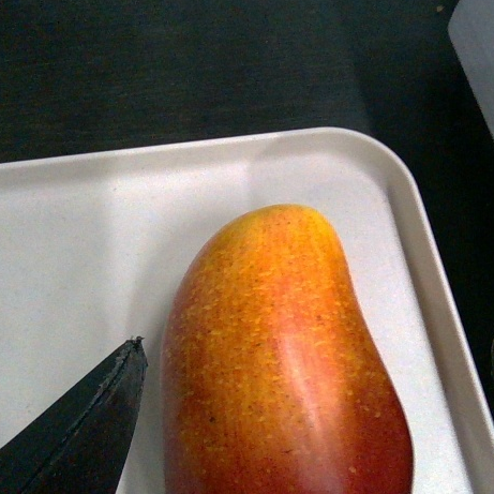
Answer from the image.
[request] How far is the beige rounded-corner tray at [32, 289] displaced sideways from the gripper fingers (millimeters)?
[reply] Left by 102 mm.
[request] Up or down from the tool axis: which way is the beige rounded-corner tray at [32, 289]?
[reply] Down.
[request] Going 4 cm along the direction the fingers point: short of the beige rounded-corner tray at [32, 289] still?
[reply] Yes.
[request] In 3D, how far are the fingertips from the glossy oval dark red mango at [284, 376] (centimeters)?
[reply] 1.0 cm.
